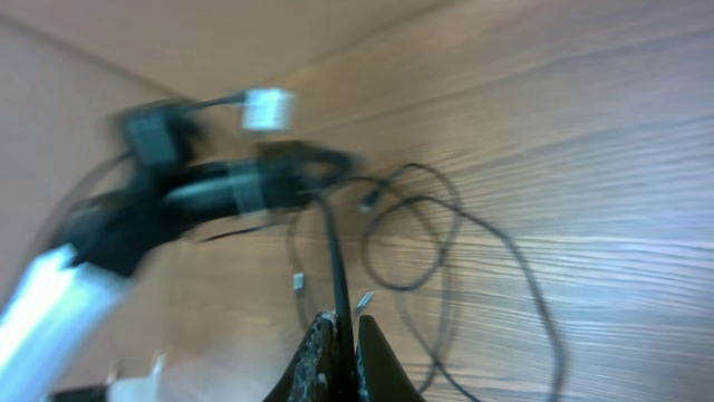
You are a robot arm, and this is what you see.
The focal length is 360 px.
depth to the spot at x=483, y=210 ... 47 cm
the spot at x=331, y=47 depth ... 73 cm
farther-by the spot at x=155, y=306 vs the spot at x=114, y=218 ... 67 cm
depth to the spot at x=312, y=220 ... 68 cm
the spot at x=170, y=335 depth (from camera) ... 95 cm
